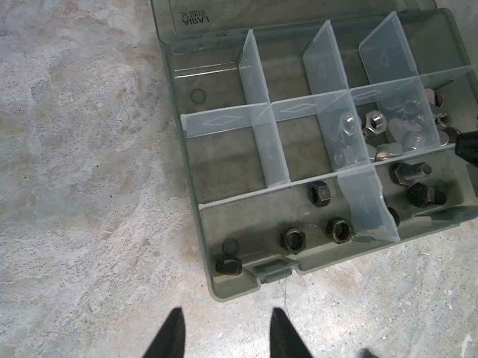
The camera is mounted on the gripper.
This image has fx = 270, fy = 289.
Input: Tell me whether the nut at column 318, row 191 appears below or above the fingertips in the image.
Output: above
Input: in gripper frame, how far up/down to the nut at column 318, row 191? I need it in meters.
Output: 0.042 m down
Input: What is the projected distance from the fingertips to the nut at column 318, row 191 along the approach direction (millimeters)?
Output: approx. 150 mm
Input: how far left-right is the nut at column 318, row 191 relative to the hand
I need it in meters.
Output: 0.087 m to the right
